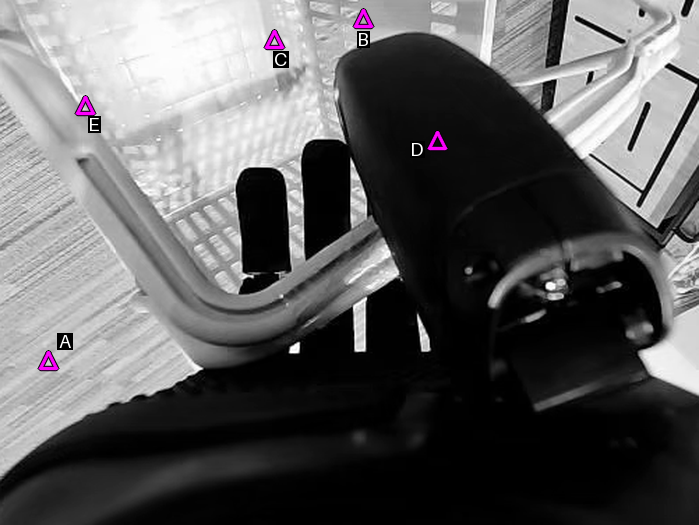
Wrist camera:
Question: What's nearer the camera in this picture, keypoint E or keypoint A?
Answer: keypoint E

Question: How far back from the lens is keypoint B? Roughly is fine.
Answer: approximately 0.28 m

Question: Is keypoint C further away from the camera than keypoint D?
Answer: yes

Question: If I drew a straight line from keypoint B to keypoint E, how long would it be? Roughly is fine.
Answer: approximately 0.21 m

